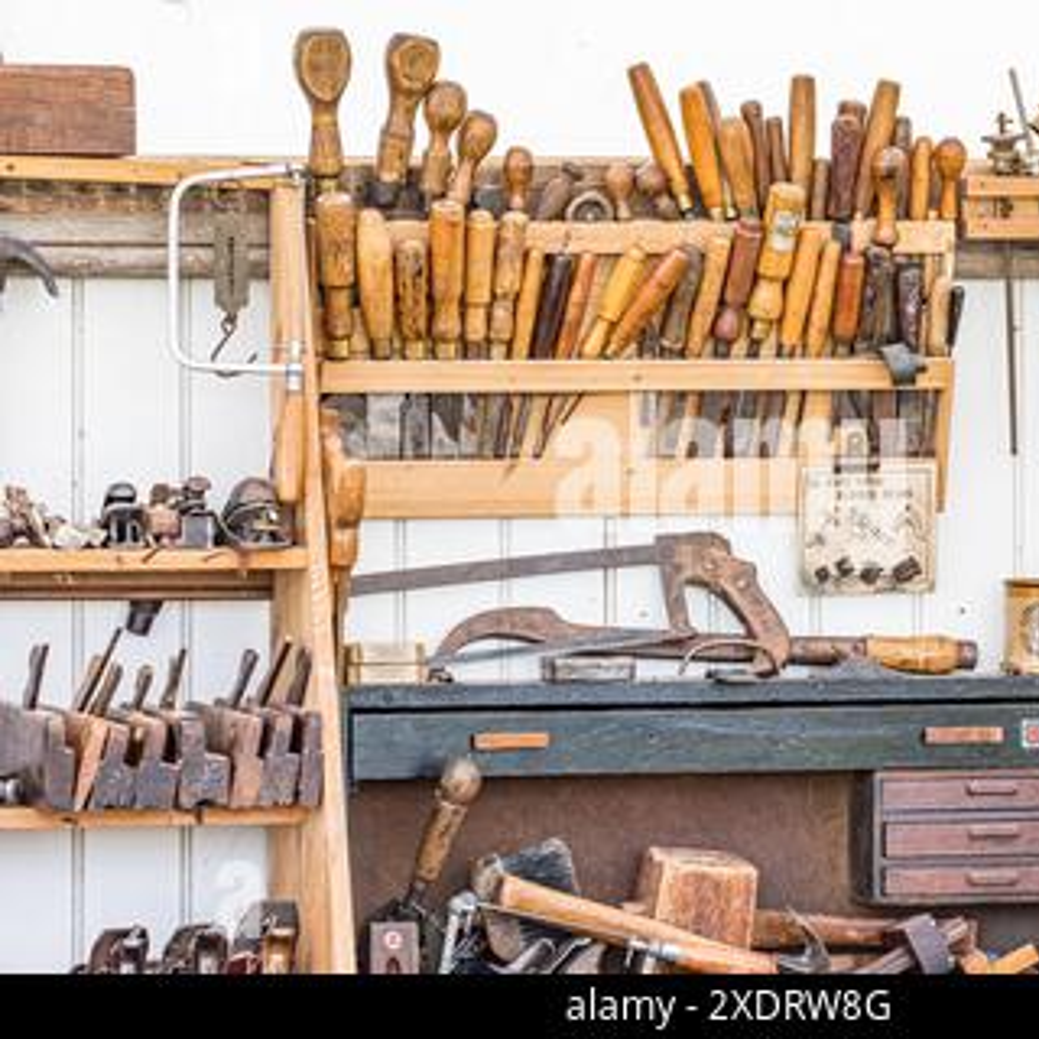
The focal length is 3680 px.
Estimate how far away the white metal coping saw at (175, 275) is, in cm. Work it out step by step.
Edge pixels: (231, 167), (235, 376)
Physical size across the view ≈ 35.7 cm
Size in the image = √((235 - 231)² + (376 - 167)²) = 209 px
Depth = focal length · physical size / size in the image = 3680 · 35.7 / 209 = 628.6 cm
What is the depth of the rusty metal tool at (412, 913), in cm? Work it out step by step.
Edge pixels: (450, 759), (396, 973)
Physical size across the view ≈ 39.1 cm
Size in the image = √((450 - 396)² + (973 - 759)²) = 221 px
Depth = focal length · physical size / size in the image = 3680 · 39.1 / 221 = 651.1 cm
